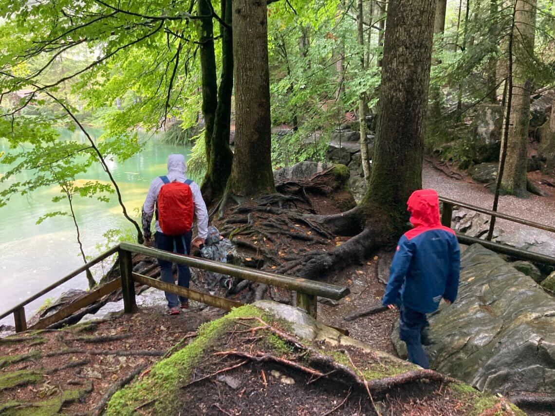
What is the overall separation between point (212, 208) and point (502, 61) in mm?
9209

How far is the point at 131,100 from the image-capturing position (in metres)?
13.4

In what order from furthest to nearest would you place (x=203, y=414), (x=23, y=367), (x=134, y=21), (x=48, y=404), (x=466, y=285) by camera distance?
(x=134, y=21)
(x=466, y=285)
(x=23, y=367)
(x=48, y=404)
(x=203, y=414)

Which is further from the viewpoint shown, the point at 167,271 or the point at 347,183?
the point at 347,183

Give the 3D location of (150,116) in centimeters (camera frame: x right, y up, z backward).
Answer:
(-369, 266, -1057)

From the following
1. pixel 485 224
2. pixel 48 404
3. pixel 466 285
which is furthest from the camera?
pixel 485 224

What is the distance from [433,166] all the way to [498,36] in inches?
337

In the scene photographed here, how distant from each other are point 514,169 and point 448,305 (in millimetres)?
8861

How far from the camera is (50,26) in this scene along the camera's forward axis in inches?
257

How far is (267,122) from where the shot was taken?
7.24 m

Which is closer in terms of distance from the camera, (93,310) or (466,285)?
(466,285)

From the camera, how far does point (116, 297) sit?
5.98 meters

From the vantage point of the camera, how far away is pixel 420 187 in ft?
20.3

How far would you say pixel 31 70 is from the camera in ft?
40.7

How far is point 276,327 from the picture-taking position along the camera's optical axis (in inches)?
81.7

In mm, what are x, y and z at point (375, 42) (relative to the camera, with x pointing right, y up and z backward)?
(5418, 9188, -20188)

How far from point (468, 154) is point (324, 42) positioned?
6.86m

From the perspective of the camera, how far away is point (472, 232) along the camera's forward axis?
920 centimetres

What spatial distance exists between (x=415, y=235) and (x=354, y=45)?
10.1m

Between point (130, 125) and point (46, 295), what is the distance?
7.66 meters

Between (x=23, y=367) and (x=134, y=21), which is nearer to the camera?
(x=23, y=367)

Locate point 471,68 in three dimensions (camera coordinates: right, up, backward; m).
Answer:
(3.77, 2.70, -7.06)

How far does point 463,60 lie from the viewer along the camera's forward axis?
7.21 metres
